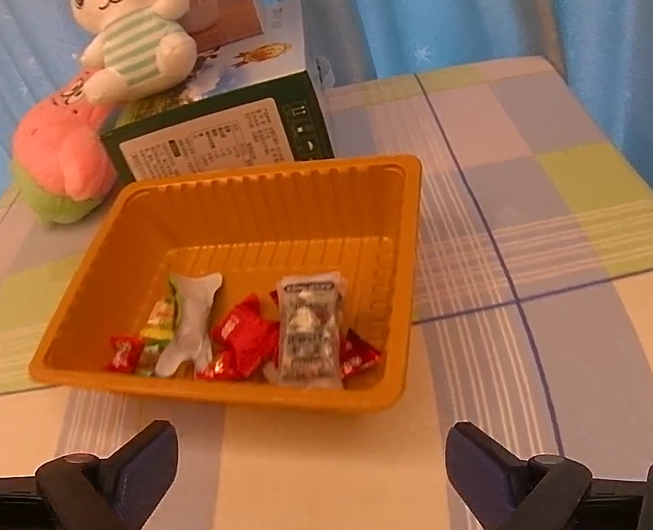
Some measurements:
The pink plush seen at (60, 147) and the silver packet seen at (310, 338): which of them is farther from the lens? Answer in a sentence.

The pink plush is more distant.

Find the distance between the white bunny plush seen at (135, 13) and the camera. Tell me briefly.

Roughly 45.0 cm from the viewpoint.

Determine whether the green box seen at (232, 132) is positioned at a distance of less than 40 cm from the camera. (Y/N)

N

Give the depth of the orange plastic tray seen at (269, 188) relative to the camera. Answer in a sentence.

It's about 45.9 cm away.

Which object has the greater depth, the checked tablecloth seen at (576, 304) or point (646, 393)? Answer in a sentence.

I'd go with the checked tablecloth seen at (576, 304).

